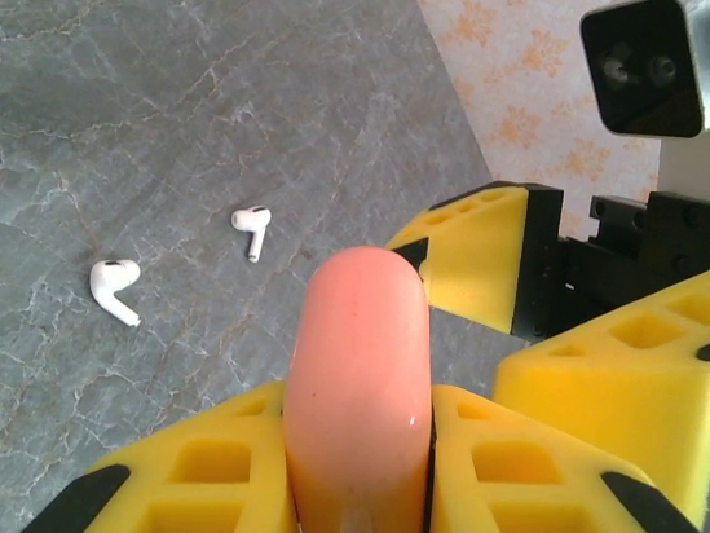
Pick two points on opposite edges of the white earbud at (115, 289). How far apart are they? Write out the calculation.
True size ≈ 2.5 cm
Endpoints: (115, 260), (115, 316)
Size in the image = 316 - 260 = 56 px
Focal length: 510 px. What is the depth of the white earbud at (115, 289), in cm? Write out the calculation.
Depth = focal length × true size / size in the image = 510 × 2.5 / 56 = 22.8 cm
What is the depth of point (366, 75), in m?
0.463
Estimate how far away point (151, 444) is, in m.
0.067
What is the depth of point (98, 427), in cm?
21.6
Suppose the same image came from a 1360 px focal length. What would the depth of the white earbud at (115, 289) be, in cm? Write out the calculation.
Depth = focal length × true size / size in the image = 1360 × 2.5 / 56 = 60.7 cm
